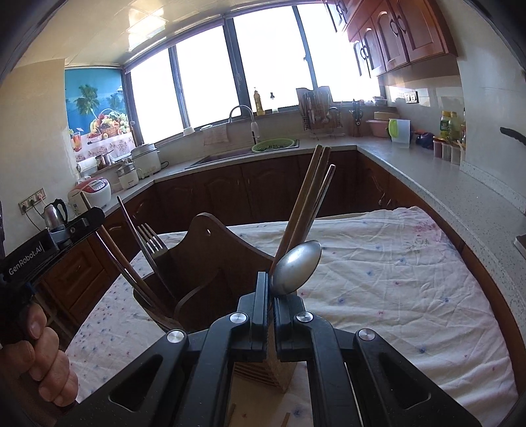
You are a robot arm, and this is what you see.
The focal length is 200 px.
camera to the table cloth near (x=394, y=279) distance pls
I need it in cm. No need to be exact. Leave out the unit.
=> 27
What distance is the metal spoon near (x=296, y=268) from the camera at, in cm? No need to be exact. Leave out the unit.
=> 10
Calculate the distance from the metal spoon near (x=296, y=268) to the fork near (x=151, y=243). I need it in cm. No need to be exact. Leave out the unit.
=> 17
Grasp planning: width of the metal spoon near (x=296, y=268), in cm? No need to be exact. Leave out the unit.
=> 2
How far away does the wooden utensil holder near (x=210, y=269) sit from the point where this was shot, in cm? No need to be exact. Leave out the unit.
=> 18
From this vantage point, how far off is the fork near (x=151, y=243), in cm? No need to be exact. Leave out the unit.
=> 20
